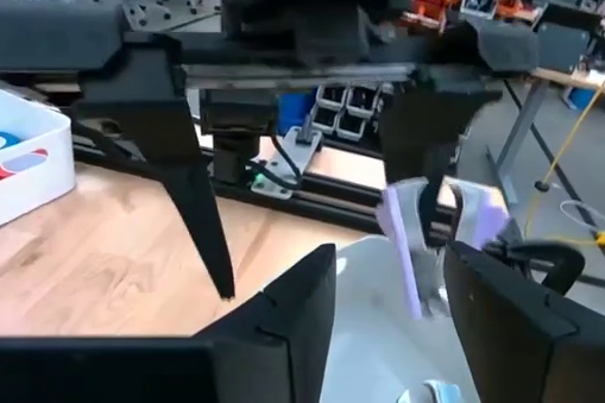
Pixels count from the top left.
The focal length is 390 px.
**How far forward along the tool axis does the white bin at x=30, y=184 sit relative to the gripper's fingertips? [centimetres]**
26.9 centimetres in the pointing direction.

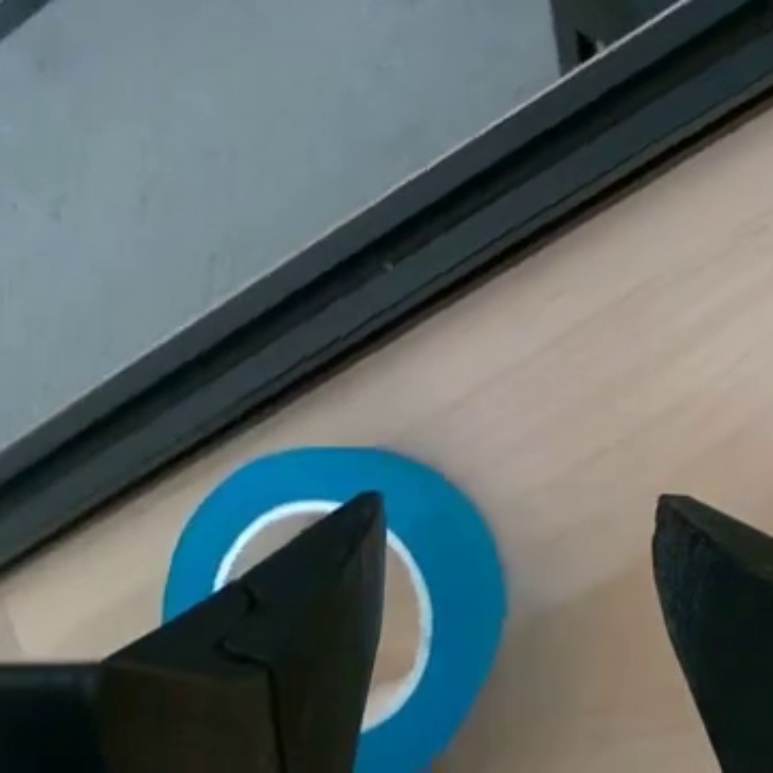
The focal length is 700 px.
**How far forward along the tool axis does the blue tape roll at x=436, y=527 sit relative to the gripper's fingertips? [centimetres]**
1.8 centimetres in the pointing direction.

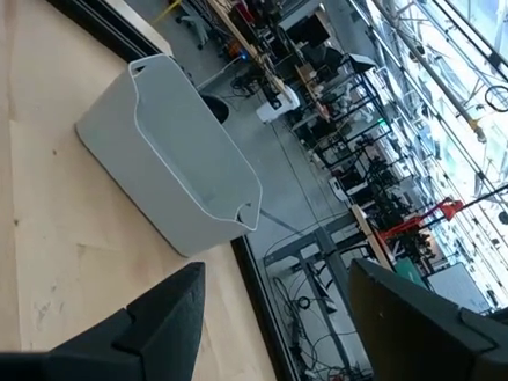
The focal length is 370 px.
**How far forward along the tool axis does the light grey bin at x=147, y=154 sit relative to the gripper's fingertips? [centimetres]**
23.7 centimetres in the pointing direction.

